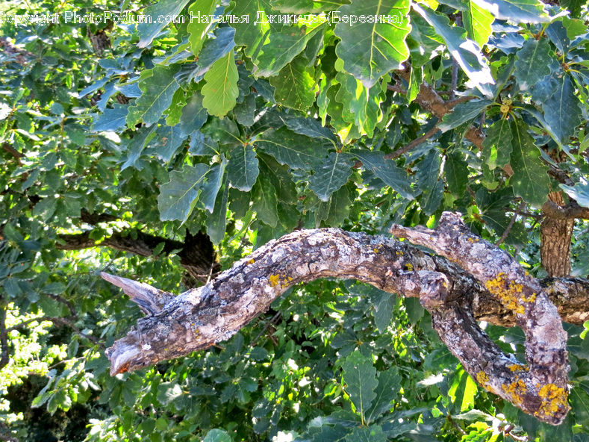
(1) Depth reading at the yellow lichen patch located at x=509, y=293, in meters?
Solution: 1.02 meters.
